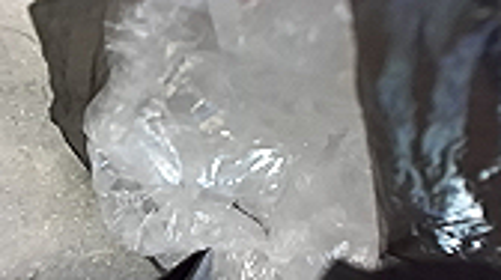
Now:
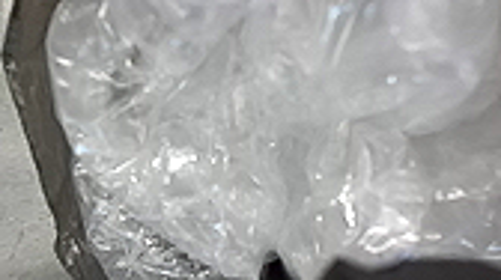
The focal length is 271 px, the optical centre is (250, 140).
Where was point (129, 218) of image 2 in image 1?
out of view
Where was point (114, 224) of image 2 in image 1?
out of view
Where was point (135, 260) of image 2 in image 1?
out of view
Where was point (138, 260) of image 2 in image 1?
out of view
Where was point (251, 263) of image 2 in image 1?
out of view
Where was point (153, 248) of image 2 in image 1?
out of view
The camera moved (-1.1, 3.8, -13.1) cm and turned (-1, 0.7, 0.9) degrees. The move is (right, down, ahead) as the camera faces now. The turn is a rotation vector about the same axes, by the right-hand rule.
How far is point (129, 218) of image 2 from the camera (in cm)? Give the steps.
Match in image 1: out of view, so can't triangulate
Estimated depth ≈ 16.0 cm
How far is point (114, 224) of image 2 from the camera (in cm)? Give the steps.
Match in image 1: out of view, so can't triangulate
Estimated depth ≈ 16.3 cm
